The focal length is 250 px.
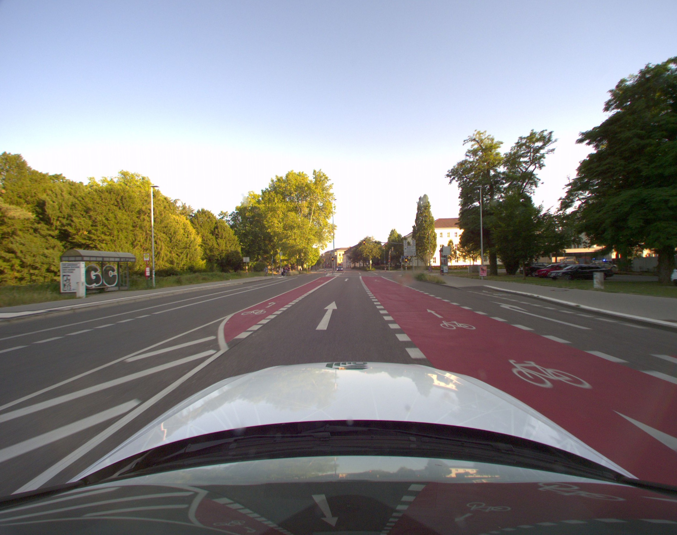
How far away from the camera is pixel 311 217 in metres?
68.9

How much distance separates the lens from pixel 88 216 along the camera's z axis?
1476 inches

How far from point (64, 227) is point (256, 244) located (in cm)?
4092

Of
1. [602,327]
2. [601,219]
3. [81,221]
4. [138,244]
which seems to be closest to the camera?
[602,327]

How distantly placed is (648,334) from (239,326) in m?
9.44

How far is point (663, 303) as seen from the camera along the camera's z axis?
8728mm

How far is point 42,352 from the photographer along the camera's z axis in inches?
199

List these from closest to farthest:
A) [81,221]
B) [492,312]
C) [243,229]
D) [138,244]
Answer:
[492,312]
[81,221]
[138,244]
[243,229]

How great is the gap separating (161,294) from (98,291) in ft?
21.9

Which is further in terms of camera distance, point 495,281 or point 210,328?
point 495,281

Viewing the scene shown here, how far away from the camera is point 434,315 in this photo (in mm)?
7617

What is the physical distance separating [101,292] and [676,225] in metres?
38.0

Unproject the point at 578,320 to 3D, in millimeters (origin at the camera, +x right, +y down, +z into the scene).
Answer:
(6465, 1490, 6961)

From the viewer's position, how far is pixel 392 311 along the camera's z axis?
8.25 m

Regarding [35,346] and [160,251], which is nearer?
[35,346]

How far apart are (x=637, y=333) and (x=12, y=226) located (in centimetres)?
5943

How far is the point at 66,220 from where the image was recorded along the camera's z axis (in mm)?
37946

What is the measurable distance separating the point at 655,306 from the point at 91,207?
55712 mm

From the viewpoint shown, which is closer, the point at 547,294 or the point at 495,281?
the point at 547,294

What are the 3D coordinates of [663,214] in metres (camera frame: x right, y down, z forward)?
(19.76, -3.12, 15.64)

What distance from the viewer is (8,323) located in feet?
28.3

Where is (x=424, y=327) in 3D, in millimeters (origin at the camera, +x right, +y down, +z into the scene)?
(1953, 1459, 6061)

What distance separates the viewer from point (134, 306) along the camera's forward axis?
37.0ft
